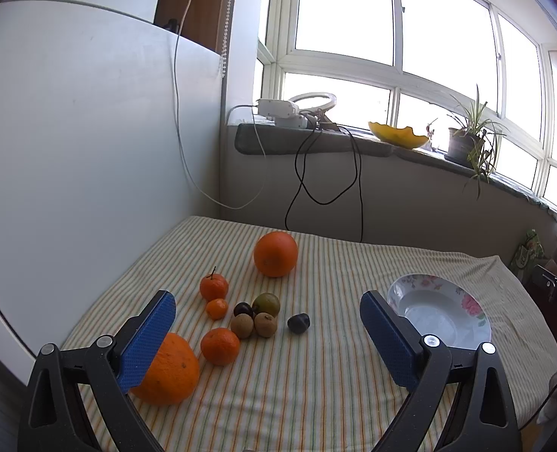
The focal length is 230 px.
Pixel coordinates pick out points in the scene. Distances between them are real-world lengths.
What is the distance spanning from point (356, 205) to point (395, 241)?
0.176m

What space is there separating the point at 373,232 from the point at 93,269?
66.6 cm

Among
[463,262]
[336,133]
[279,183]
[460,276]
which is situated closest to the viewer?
[460,276]

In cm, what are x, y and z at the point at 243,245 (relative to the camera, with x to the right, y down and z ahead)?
(-6.2, 3.5, 40.9)

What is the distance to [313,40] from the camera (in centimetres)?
101.2

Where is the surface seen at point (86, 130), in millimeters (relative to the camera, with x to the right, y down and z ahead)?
(-224, -115, 187)

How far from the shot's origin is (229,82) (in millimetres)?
547

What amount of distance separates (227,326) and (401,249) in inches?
14.76

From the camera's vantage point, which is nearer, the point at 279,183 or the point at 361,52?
the point at 279,183

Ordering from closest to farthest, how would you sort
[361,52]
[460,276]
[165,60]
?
1. [165,60]
2. [460,276]
3. [361,52]

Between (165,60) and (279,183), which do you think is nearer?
(165,60)

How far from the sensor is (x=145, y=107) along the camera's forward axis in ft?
0.926

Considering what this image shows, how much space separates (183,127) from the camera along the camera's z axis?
0.410 metres

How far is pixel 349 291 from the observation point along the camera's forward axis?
322 millimetres

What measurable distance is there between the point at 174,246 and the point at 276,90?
44.48 inches

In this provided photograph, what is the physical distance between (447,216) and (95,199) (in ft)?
2.725

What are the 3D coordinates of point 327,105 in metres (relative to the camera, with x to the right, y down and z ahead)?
(0.201, -0.482, 0.828)

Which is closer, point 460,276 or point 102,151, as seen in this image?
point 102,151

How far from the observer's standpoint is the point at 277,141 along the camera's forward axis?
22.59 inches

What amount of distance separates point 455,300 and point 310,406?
272mm

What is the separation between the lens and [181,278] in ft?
1.033

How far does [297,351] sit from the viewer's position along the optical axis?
0.737 ft

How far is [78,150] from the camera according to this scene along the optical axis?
18.3cm
